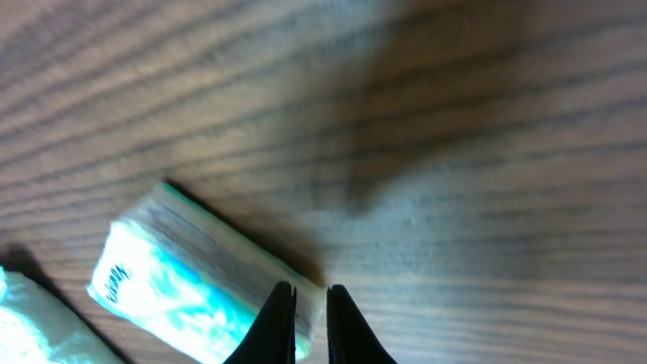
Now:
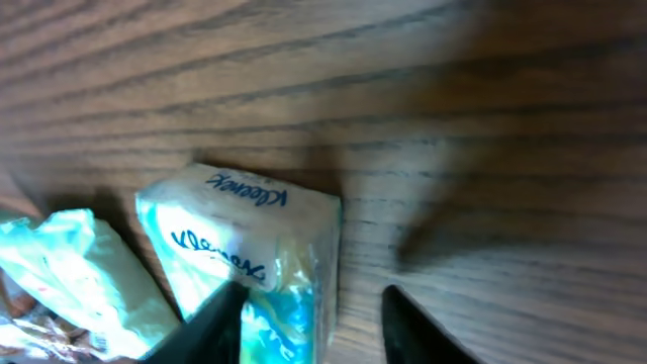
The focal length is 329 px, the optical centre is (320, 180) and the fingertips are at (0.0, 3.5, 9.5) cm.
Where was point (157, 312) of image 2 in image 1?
[82, 343]
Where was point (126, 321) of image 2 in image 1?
[51, 354]
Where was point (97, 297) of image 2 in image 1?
[18, 338]
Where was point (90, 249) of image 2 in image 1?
[4, 297]
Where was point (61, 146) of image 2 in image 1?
out of view
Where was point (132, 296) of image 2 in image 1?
[54, 332]
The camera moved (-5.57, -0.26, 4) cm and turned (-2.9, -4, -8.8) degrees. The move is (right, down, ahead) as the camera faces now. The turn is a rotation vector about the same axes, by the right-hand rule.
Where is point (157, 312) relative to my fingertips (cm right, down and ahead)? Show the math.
In image 1: (82, 343)
Lens distortion: small
Corrected for the turn = (82, 343) rotated by (2.9, 4, 8.8) degrees = (101, 282)
Shift in x = 101 - 157 = -56 px
Pixels from centre = 101 - 320 = -219 px
Depth = (focal length · move right - pixels from centre · move ahead) / shift = (329 · (-5.57) - (-219) · 4) / (-56) = (-1832.53 - (-876)) / (-56) = -956.53 / (-56) = 17.1 cm
Right of the camera = (x - centre x) · depth / focal length = (157 - 320) · 17.1 / 329 = -8.5 cm
Down from the camera = (y - centre y) · depth / focal length = (312 - 180) · 17.1 / 329 = 6.9 cm
From the fingertips = (right, down, depth) - fingertips = (-8.5, 6.9, 17.1) - (0.0, 3.5, 9.5) = (-8.5, 3.4, 7.6) cm
If I closed now, would that point be between the fingertips? no
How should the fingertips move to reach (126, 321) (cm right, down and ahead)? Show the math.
In image 1: (51, 354)
Lens distortion: small
Corrected for the turn = (51, 354) rotated by (2.9, 4, 8.8) degrees = (72, 287)
Shift in x = 72 - 126 = -54 px
Pixels from centre = 72 - 320 = -248 px
Depth = (focal length · move right - pixels from centre · move ahead) / shift = (329 · (-5.57) - (-248) · 4) / (-54) = (-1832.53 - (-992)) / (-54) = -840.53 / (-54) = 15.6 cm
Right of the camera ≈ -9.4 cm
Down from the camera ≈ 6.7 cm
From the fingertips = (right, down, depth) - fingertips = (-9.4, 6.7, 15.6) - (0.0, 3.5, 9.5) = (-9.4, 3.2, 6.1) cm
If I closed now, would that point be between the fingertips? no
